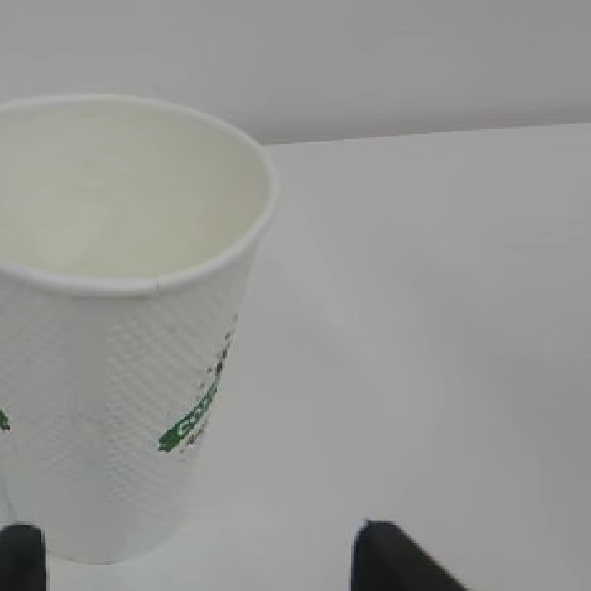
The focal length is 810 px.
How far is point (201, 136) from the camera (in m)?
0.216
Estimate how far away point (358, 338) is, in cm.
34.0
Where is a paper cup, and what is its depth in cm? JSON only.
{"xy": [101, 363], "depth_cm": 17.7}
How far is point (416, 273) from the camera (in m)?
0.379
